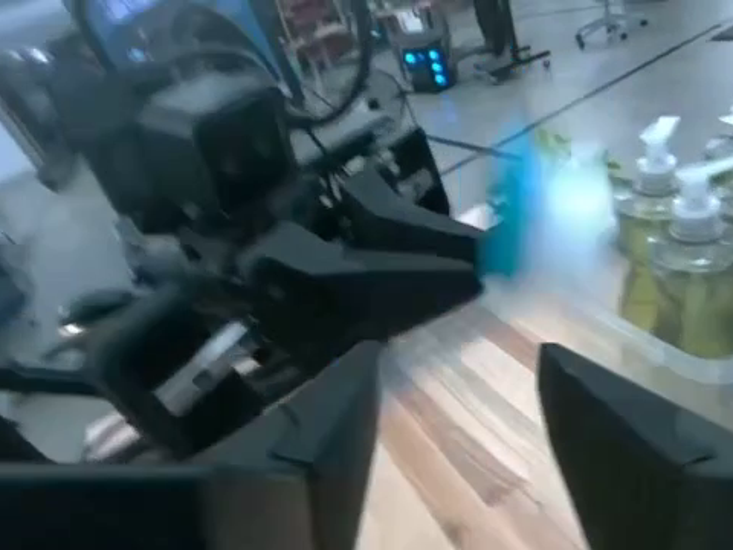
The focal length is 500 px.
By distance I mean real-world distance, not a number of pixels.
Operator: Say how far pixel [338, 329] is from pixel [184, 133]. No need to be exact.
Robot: 10 centimeters.
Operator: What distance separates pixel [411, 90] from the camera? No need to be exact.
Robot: 432 centimeters.
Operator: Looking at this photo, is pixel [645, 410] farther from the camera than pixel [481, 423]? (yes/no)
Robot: No.
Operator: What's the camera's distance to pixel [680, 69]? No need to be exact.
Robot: 290 centimeters.
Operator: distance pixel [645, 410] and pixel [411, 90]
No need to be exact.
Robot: 457 centimeters.
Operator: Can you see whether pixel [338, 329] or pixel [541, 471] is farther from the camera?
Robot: Pixel [541, 471].
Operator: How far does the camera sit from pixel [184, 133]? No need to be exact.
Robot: 20 centimeters.
